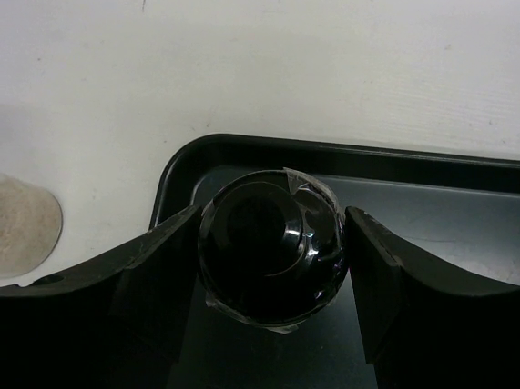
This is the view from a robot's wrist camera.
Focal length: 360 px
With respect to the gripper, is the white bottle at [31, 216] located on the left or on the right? left
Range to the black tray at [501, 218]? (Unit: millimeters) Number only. 235
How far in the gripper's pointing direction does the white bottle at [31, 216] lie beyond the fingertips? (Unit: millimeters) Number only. 38
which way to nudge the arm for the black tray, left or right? right
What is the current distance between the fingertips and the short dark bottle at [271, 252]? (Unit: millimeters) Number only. 40
